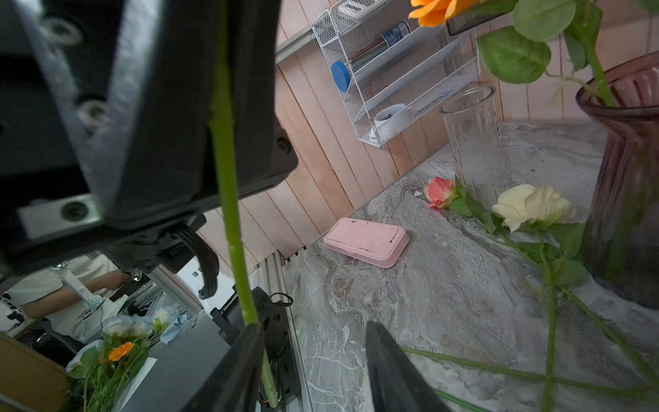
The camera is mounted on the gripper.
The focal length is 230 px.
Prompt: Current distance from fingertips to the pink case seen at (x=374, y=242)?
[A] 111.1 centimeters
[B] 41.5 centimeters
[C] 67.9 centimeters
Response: B

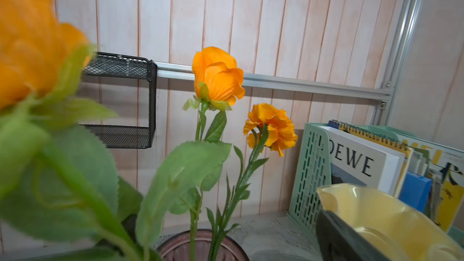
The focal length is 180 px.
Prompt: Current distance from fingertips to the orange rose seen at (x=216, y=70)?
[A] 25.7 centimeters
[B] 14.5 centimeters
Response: B

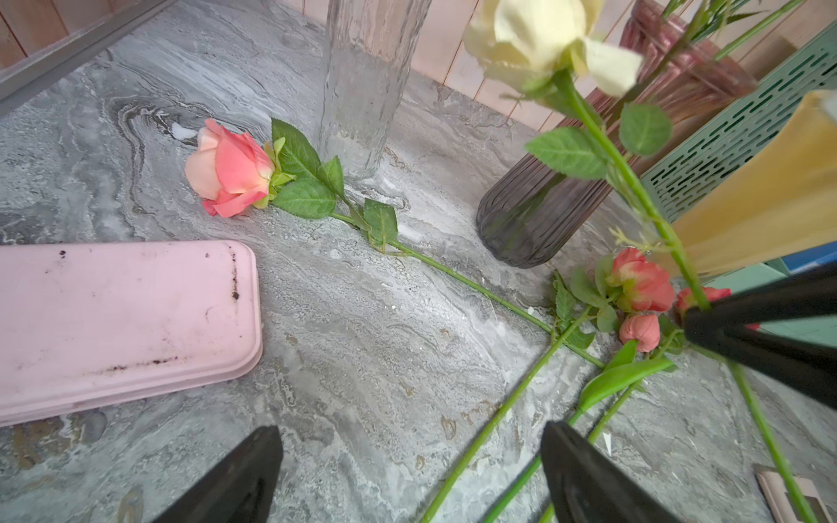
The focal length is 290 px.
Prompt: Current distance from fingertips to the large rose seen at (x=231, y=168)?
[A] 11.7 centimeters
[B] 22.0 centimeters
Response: B

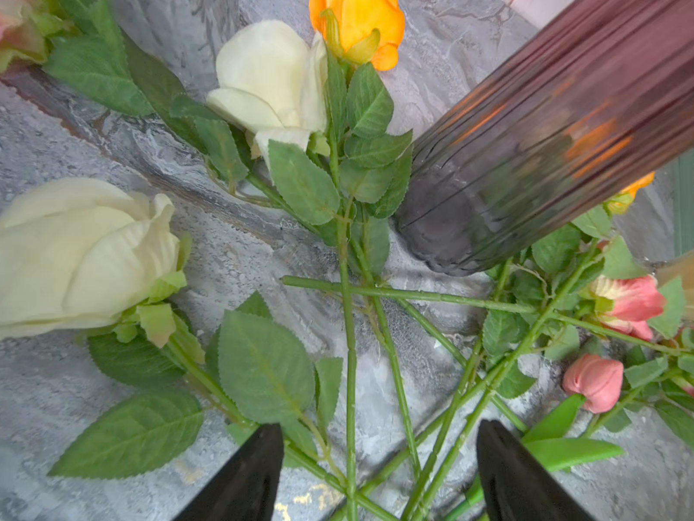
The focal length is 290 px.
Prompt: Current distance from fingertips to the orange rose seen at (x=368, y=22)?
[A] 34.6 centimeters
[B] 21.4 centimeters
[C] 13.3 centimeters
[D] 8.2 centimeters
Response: B

